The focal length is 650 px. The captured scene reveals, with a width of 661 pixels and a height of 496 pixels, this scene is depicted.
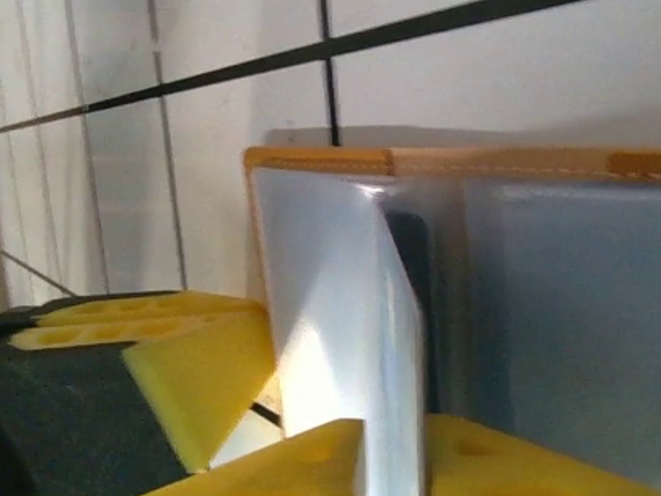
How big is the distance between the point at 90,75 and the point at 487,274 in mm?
232

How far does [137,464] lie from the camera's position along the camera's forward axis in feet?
0.503

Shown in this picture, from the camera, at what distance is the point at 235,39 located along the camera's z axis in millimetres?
172

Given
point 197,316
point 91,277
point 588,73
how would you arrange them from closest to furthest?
point 588,73 → point 197,316 → point 91,277

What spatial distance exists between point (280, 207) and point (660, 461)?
9.6cm

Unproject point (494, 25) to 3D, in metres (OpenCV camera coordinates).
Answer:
(0.026, -0.036, 0.101)

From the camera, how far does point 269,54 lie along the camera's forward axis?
15.9 cm

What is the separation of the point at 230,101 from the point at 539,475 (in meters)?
0.138

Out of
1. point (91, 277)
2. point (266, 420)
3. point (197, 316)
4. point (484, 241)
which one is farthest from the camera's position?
point (91, 277)

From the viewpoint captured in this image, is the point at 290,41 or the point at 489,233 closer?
the point at 489,233

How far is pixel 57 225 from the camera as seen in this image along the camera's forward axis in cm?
38.0

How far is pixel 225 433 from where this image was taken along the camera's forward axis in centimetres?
16.0

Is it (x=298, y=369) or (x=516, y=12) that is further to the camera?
(x=298, y=369)

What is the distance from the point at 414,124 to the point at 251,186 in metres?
0.064

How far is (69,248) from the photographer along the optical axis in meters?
0.367

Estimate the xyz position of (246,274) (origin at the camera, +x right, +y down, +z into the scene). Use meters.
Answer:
(-0.024, 0.007, 0.191)

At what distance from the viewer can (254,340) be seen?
0.555 feet

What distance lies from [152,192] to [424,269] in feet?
0.502

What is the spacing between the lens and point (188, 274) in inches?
9.01

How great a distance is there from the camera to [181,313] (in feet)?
0.579

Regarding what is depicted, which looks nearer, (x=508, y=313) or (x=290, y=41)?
(x=508, y=313)

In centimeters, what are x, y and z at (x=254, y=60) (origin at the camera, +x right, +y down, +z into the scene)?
(-1.9, -4.8, 16.6)

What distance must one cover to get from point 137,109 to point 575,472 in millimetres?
212
